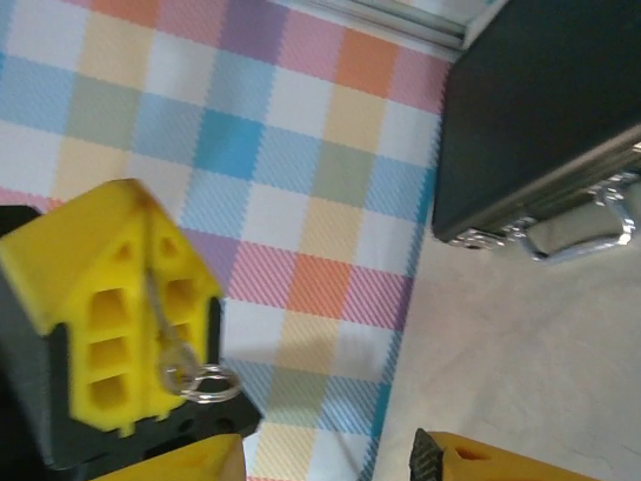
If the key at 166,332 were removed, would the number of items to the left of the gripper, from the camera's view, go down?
yes
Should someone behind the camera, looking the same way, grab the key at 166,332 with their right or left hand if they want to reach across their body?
right
